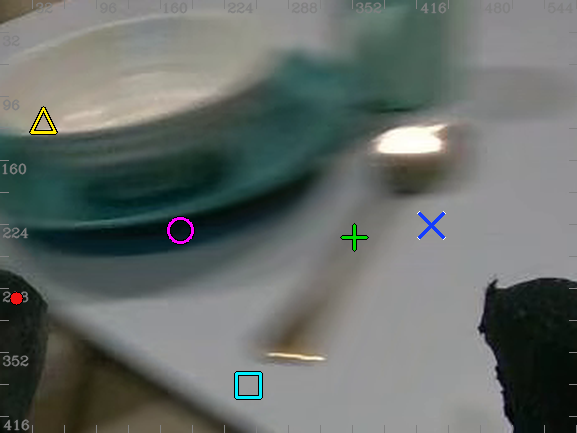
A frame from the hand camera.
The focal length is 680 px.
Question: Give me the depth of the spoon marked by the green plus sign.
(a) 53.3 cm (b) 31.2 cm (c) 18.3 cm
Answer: (b)

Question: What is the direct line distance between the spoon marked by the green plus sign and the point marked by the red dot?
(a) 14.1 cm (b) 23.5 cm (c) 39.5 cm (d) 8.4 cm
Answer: (b)

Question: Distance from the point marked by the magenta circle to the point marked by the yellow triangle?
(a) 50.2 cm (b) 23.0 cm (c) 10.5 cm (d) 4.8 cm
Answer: (c)

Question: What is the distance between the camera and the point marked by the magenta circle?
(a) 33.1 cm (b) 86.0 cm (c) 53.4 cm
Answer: (a)

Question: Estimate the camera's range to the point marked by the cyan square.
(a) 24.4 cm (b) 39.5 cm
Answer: (a)

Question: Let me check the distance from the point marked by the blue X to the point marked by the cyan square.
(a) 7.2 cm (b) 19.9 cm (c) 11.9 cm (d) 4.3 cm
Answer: (c)

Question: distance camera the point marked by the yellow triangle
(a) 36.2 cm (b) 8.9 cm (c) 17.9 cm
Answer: (a)

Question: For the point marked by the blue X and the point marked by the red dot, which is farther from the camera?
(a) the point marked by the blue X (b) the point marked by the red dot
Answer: (a)

